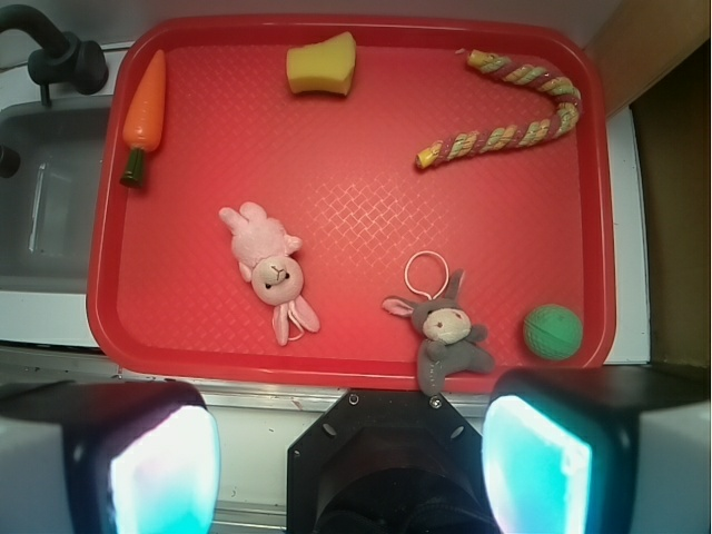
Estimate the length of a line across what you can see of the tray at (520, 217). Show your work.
Physical size ≈ 40.9 cm
Opposite edges: (99, 193), (610, 211)
Size in pixels = √((610 - 99)² + (211 - 193)²) = 511 px
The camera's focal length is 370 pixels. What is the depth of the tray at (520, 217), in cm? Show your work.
Depth = focal length · physical size / size in pixels = 370 · 40.9 / 511 = 29.6 cm
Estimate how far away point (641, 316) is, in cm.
28.7
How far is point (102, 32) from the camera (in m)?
0.31
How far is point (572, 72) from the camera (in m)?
0.30
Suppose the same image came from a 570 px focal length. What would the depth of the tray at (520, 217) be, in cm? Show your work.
Depth = focal length · physical size / size in pixels = 570 · 40.9 / 511 = 45.6 cm
